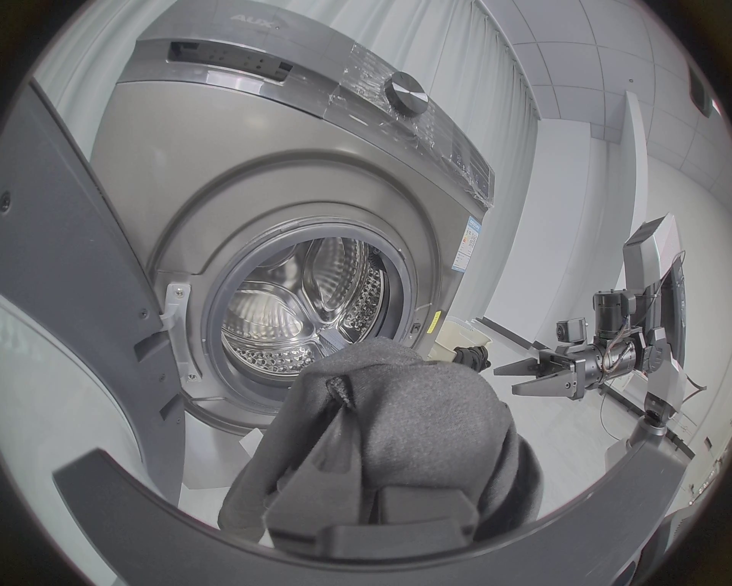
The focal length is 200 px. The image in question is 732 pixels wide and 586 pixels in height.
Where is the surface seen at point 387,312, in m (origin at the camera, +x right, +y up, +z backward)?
(0.042, -0.039, -0.388)

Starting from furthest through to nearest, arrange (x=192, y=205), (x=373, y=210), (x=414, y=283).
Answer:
(x=414, y=283) → (x=373, y=210) → (x=192, y=205)

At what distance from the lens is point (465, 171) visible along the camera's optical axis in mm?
270

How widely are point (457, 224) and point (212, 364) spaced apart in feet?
1.385

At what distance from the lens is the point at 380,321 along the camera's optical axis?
0.409 metres

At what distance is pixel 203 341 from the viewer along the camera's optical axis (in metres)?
0.177

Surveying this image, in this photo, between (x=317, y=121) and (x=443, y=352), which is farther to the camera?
(x=443, y=352)

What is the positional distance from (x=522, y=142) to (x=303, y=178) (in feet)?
8.328

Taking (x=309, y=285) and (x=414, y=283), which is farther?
(x=309, y=285)

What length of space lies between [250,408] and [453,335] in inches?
33.54

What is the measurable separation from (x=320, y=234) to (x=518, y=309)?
2594 mm

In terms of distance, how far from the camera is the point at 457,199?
0.969ft

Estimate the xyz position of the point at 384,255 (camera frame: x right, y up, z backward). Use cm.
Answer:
(2.6, 5.4, -28.2)

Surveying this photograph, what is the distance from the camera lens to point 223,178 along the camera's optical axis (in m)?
0.134

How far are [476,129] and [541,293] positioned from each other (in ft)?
6.133

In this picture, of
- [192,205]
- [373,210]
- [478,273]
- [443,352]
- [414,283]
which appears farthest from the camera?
[478,273]

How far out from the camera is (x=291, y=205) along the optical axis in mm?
186

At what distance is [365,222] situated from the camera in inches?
9.34

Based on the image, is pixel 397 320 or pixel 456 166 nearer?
pixel 456 166

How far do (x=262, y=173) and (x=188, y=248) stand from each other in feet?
0.323

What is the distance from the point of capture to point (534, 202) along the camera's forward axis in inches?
69.74

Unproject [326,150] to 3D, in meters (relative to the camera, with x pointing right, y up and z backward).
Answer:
(-0.039, 0.140, -0.167)

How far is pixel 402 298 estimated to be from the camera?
0.333m
